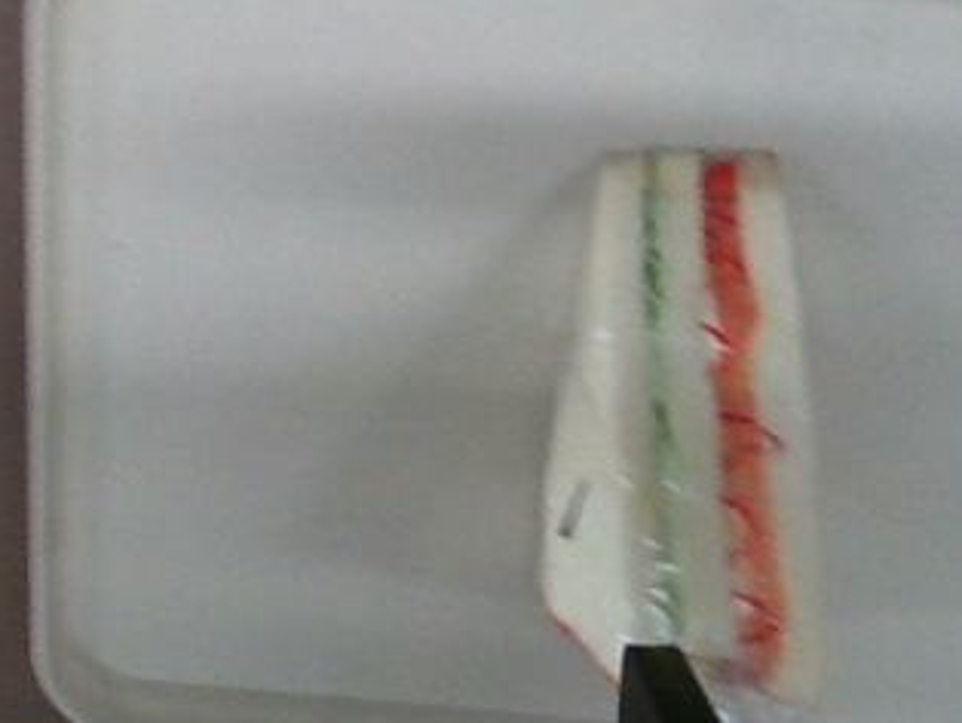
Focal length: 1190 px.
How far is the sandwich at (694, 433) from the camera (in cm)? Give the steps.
Physical size ≈ 6.2 cm
Opposite edges: (552, 433), (810, 433)
Size in the image = 810 − 552 = 258 px
Distance from the camera = focal length × physical size ÷ size in the image = 1190 × 6.2 ÷ 258 = 28.6 cm
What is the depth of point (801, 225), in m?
0.34
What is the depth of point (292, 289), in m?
0.35
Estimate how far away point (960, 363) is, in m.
0.35
